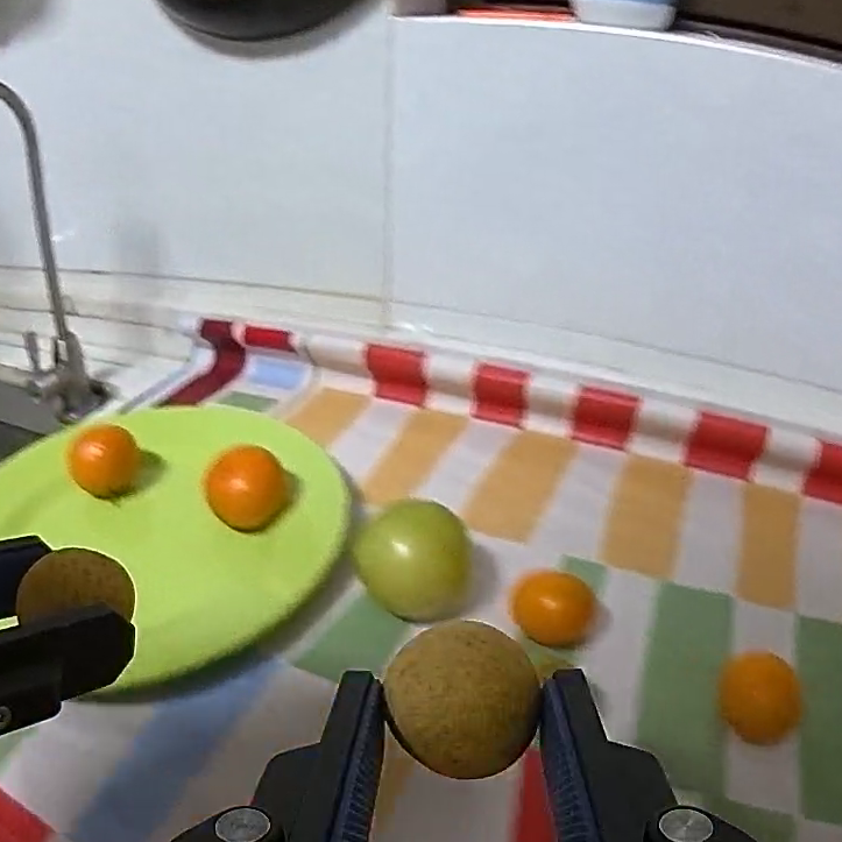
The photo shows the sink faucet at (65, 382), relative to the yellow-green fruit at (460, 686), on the left.
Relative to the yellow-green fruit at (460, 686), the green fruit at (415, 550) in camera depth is farther.
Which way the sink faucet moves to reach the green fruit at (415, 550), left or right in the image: right.
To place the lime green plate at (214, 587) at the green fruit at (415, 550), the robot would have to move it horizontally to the right in the image.
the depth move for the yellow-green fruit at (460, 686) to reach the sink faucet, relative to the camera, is farther
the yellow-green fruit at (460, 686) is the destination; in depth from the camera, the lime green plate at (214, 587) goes closer
